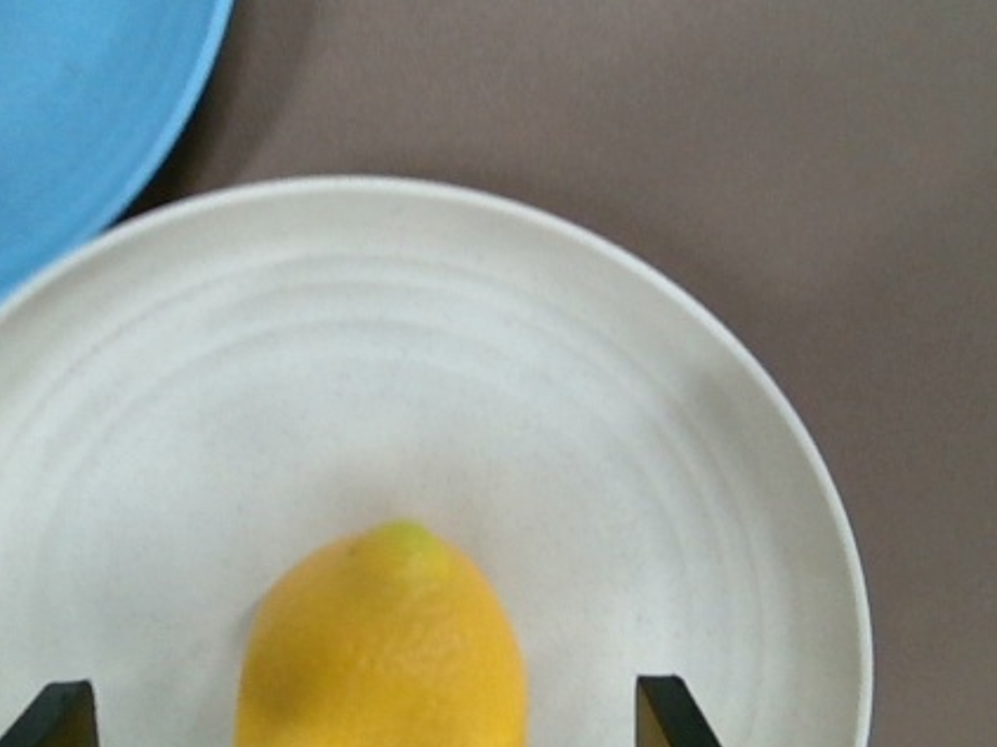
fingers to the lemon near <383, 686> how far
Close to 1.3 centimetres.

